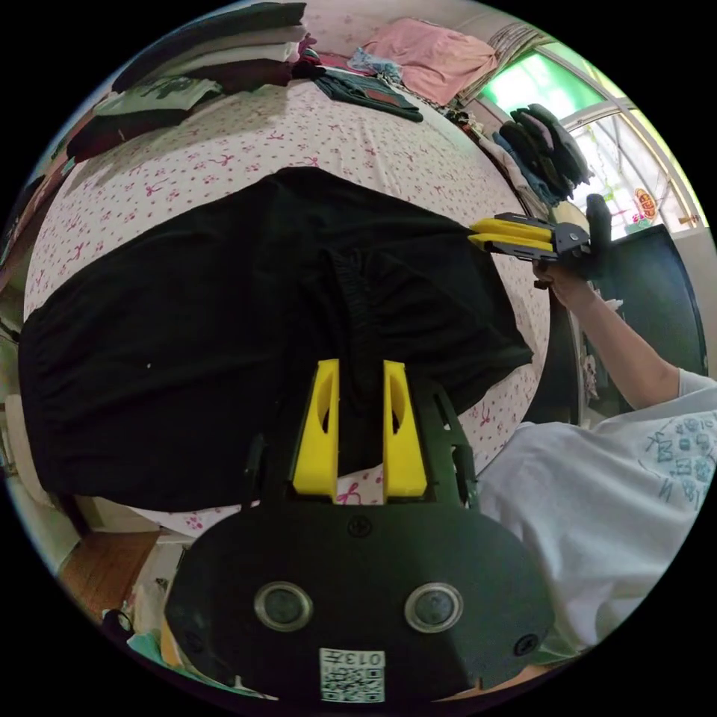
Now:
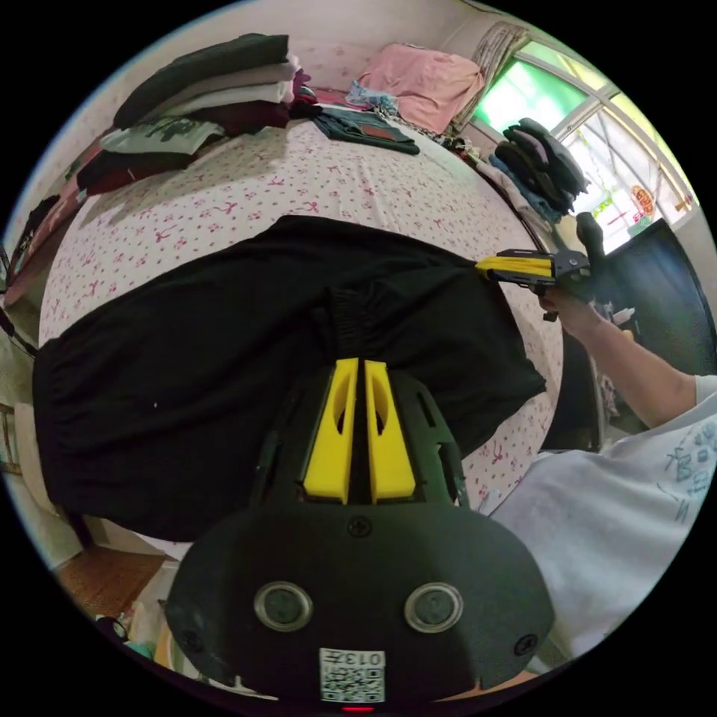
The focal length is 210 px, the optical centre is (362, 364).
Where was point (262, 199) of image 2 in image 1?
[261, 152]
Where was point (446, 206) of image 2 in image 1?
[446, 174]
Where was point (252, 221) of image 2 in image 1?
[250, 173]
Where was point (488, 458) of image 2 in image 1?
[477, 420]
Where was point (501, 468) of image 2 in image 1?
[488, 431]
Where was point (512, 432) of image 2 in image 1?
[499, 397]
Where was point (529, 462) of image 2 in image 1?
[514, 429]
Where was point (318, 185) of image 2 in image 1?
[319, 142]
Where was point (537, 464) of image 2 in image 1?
[521, 431]
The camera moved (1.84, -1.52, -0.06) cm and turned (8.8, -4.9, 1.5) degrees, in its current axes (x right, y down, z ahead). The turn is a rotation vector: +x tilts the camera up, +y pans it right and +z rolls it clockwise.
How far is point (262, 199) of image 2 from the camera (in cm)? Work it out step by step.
Match in image 1: (261, 152)
Lens distortion: too large to triangulate
Depth by eye ≈ 25.0 cm
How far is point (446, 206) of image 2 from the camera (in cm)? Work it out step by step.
Match in image 1: (446, 174)
Lens distortion: too large to triangulate
Depth by eye ≈ 40.4 cm
